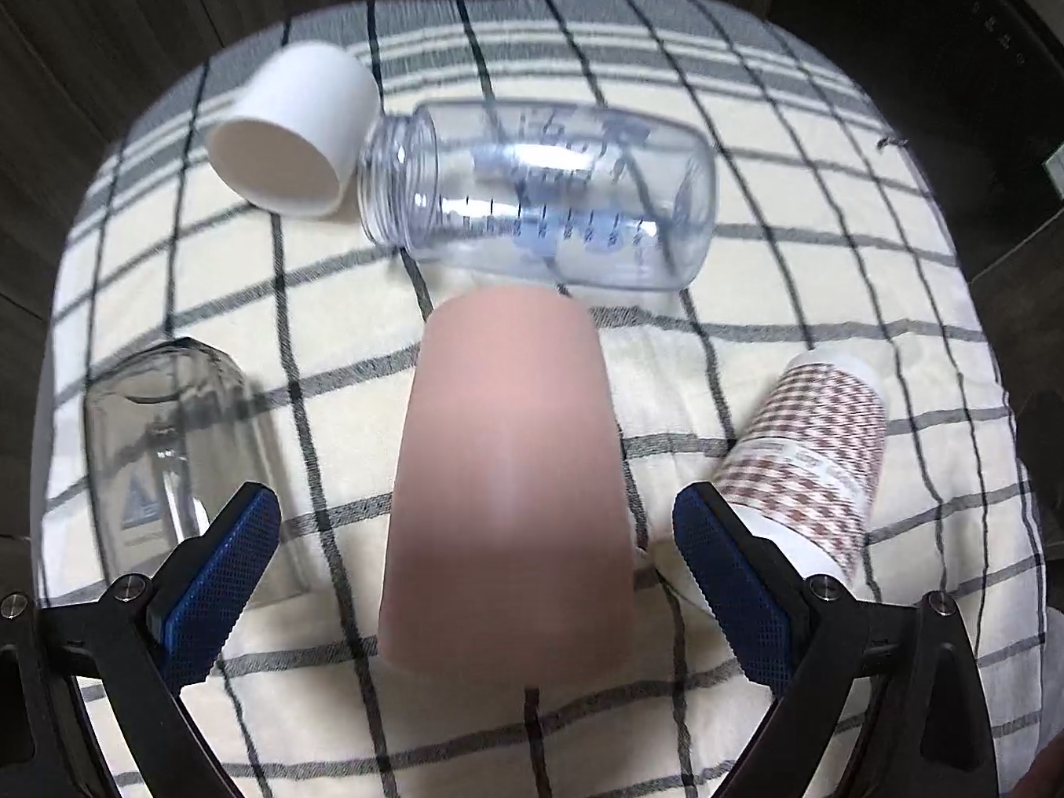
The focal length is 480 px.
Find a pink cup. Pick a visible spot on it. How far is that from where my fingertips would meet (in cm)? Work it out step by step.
Where the fingertips would meet: at (474, 477), depth ≈ 13.1 cm
Pink cup: at (506, 485), depth ≈ 11.4 cm
Forward = object depth − fingertip depth = 11.4 − 13.1 = -1.7 cm
Right of the fingertips ≈ 0.8 cm
Down from the fingertips ≈ -0.2 cm
Total distance = √(forward² + right² + down²) = √((-1.7)² + 0.8² + (-0.2)²) = 1.9 cm
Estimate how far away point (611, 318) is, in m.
0.196
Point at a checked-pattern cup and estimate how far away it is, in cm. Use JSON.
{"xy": [813, 454], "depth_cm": 11.9}
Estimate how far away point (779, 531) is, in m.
0.106
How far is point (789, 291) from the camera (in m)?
0.197
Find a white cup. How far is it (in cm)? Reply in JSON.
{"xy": [294, 132], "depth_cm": 16.2}
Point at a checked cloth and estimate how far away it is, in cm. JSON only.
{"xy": [758, 305], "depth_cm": 19.6}
